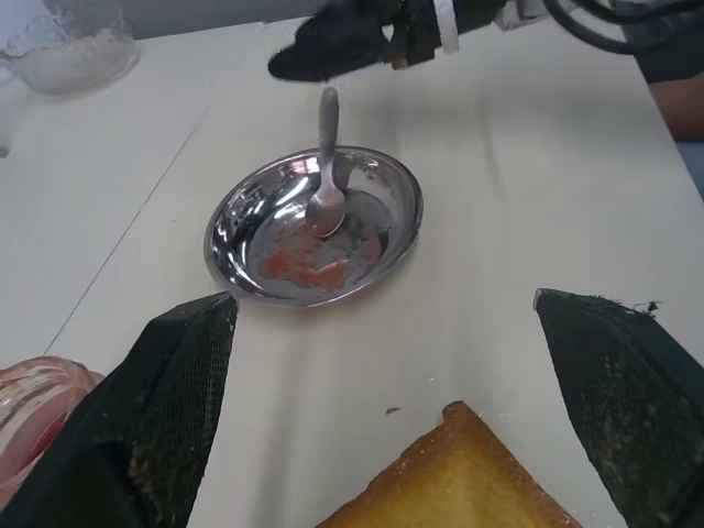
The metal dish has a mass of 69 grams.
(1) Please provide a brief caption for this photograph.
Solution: A robotic workspace is shown with items on a white table between two dark gripper fingers.
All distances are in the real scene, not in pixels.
(2) Quick check: how far is pixel (316, 294) from pixel (657, 437)?
Solution: 20.4 centimetres
(3) Quick one: pixel (568, 117) nearer the lens than pixel (657, 437)?
Solution: no
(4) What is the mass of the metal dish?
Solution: The mass of the metal dish is 69 grams.
(5) Can you estimate how far pixel (211, 301) is from the spoon at (329, 143)?
Solution: 23.9 centimetres
(6) What's the depth of the bread at (474, 483) in this frame?
Solution: 16.2 centimetres
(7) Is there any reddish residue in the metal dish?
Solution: Yes, there is reddish residue in the metal dish.
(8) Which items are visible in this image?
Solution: The visible items include a shiny metal dish, a spoon, a piece of toasted bread, a clear container at the upper left, a partly visible red-and-white object at the left edge, and dark gripper parts.
